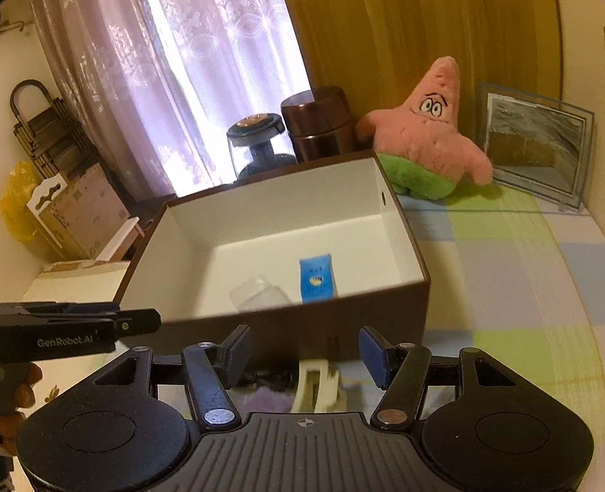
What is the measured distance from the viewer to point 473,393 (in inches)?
2.30

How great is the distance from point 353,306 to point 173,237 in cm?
35.0

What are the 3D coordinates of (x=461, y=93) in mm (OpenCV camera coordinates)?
(282, -277, 422)

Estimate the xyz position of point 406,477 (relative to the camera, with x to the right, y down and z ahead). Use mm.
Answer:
(18, 40, 37)

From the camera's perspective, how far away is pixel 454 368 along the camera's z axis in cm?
7.9

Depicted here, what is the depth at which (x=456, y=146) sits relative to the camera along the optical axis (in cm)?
39.0

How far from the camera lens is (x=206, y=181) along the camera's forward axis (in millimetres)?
1716

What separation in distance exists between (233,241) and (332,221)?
0.176 meters

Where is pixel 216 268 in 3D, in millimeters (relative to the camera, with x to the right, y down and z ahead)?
(-145, 36, 478)

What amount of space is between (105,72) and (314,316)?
194.9 centimetres

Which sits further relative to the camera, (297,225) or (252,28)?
(252,28)

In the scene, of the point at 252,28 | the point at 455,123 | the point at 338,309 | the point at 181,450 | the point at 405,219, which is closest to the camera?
the point at 181,450

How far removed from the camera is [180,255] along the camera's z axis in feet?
1.547

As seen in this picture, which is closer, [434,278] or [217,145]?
[434,278]

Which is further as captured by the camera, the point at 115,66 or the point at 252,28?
the point at 115,66

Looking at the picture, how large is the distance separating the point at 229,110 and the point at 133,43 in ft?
2.391

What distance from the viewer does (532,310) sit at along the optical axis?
271 mm

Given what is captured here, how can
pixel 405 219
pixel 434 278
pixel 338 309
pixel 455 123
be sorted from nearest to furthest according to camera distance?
pixel 338 309
pixel 405 219
pixel 434 278
pixel 455 123

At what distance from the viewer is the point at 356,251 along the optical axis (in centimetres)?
42.2

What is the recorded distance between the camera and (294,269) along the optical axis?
42.9 centimetres

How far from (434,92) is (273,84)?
1.119m

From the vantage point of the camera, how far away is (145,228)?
1620 millimetres

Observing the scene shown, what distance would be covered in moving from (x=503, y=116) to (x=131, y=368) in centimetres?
57.3
